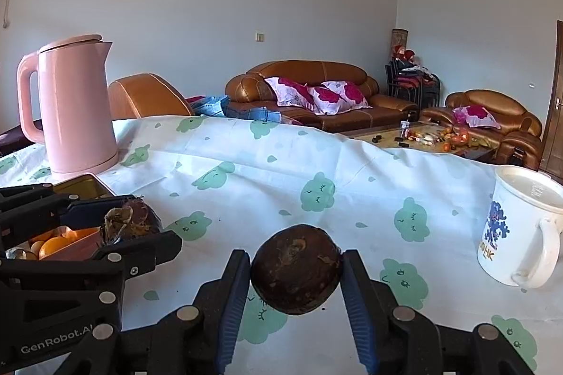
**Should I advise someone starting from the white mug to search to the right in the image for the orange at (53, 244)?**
no

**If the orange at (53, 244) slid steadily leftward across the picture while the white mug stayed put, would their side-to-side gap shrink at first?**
no

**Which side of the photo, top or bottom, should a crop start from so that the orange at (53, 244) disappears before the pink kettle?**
bottom

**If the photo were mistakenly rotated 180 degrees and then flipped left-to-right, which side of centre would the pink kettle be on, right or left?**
left

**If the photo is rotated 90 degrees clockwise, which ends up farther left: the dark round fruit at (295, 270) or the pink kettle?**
the dark round fruit

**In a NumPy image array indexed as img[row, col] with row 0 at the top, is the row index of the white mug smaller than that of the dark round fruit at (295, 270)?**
yes

